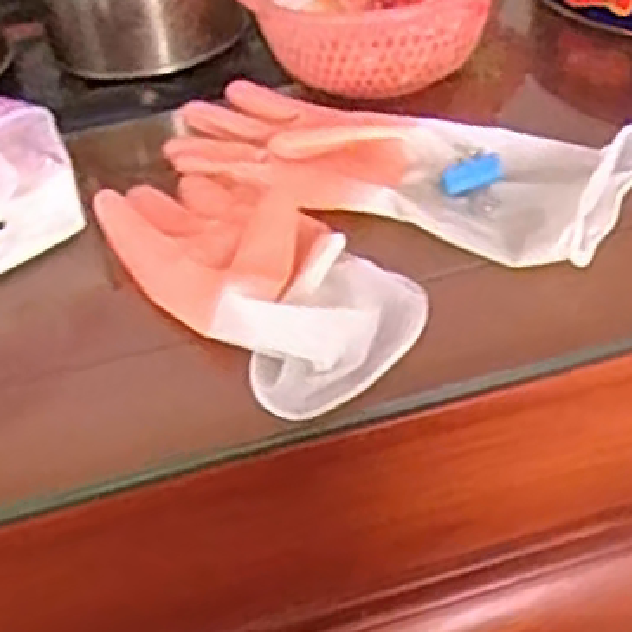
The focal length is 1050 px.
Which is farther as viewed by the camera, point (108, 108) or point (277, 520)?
point (108, 108)

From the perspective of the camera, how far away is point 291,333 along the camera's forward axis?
0.481 meters

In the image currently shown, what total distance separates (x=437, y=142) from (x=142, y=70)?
0.279m

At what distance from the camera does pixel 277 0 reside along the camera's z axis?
0.705 m

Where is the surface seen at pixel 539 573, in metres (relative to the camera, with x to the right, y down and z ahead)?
(0.130, 0.150, 0.599)

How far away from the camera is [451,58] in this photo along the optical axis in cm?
68.9

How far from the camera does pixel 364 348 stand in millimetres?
476

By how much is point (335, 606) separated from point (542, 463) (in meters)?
0.143

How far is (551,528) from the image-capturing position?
0.580 metres

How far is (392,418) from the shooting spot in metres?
0.496

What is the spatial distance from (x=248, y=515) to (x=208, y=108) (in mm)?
283

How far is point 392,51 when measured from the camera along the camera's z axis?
0.664m

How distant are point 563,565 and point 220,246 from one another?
10.64 inches

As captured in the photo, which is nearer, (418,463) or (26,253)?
(418,463)

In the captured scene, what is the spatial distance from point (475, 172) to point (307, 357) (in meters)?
0.177

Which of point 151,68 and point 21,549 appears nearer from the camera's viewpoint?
point 21,549

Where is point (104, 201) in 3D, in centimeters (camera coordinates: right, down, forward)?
(-11.7, -6.3, 59.1)

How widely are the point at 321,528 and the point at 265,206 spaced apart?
17.1 centimetres

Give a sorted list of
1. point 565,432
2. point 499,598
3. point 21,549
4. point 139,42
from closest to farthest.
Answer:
point 21,549, point 565,432, point 499,598, point 139,42

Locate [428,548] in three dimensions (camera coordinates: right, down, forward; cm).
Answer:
(6.2, 12.7, 56.7)

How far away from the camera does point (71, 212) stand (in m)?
0.616

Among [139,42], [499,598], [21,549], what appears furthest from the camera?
[139,42]

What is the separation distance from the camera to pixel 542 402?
523mm
